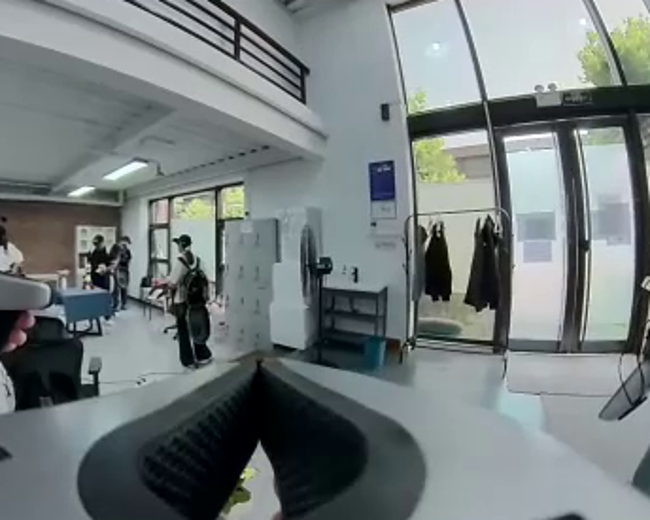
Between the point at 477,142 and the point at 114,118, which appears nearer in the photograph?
the point at 114,118

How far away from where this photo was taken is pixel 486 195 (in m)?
3.705

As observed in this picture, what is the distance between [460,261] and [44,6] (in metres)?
4.909

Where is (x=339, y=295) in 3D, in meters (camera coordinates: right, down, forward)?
(0.204, 0.507, 4.118)

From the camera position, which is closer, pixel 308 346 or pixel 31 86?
pixel 31 86

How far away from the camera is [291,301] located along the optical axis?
401.5 centimetres

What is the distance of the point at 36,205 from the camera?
4466mm

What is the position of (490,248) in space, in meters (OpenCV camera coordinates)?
(1.842, -0.091, 3.119)

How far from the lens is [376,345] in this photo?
3.390m

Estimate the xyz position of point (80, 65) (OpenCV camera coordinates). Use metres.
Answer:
(-1.618, -1.327, 1.212)

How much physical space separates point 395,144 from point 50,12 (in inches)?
158.15

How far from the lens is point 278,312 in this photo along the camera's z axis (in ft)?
13.481

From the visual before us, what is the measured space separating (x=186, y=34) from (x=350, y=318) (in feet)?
12.749

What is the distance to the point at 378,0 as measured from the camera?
369.0 centimetres

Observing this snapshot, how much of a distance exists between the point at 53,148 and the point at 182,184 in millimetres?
2882

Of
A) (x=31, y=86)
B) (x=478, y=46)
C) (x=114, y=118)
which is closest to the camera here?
(x=31, y=86)

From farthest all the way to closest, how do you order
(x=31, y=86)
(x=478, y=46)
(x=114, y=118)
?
(x=478, y=46) > (x=114, y=118) > (x=31, y=86)

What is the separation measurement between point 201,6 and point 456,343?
5375 millimetres

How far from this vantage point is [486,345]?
12.615 feet

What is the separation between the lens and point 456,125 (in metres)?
3.744

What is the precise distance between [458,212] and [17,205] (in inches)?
341.73

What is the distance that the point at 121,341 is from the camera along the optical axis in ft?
13.676

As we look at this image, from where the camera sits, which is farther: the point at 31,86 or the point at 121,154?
the point at 121,154
